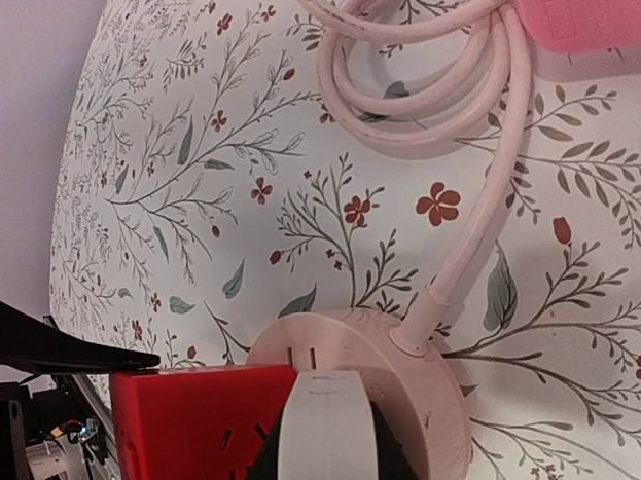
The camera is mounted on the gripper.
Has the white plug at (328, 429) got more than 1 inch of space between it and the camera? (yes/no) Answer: yes
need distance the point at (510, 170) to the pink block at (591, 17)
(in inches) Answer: ~2.4 inches
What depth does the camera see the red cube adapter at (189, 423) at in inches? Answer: Close to 3.5 inches.
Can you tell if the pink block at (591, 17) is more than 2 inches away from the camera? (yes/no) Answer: yes
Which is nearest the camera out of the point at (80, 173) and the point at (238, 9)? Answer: Closer: the point at (238, 9)
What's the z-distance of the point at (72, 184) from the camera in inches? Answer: It's roughly 15.3 inches from the lens.
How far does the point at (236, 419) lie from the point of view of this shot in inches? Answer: Maybe 3.9 inches.
